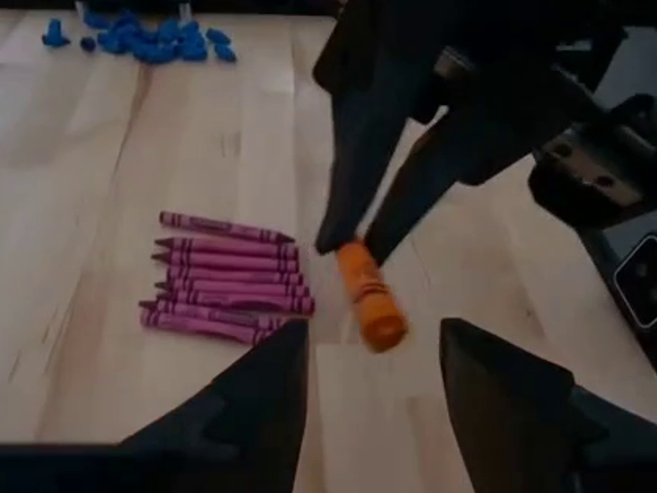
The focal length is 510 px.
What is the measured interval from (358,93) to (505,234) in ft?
0.797

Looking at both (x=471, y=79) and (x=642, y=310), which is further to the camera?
(x=642, y=310)

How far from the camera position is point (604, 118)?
17.1cm

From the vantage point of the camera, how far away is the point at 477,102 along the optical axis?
6.02 inches

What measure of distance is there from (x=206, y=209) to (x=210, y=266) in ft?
0.191

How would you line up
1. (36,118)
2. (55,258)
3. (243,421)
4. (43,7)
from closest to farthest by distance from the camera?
(243,421), (55,258), (36,118), (43,7)

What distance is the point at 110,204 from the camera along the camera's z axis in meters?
0.356

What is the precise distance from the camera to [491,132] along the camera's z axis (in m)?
0.155

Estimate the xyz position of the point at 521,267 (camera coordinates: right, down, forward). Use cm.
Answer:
(13.0, 1.4, 34.0)

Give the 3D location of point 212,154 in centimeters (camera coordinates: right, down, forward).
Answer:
(-9.1, -7.2, 40.1)

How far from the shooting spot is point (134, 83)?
46.4 centimetres

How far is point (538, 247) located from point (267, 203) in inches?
7.66

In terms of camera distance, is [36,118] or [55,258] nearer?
[55,258]

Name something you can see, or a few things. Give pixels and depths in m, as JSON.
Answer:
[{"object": "orange crayon", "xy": [370, 294], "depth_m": 0.099}]

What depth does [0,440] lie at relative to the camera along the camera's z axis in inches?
9.54

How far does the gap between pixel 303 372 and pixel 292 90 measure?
41.6 centimetres

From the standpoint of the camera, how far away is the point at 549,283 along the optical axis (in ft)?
1.088

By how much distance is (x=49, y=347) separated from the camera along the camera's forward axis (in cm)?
27.8
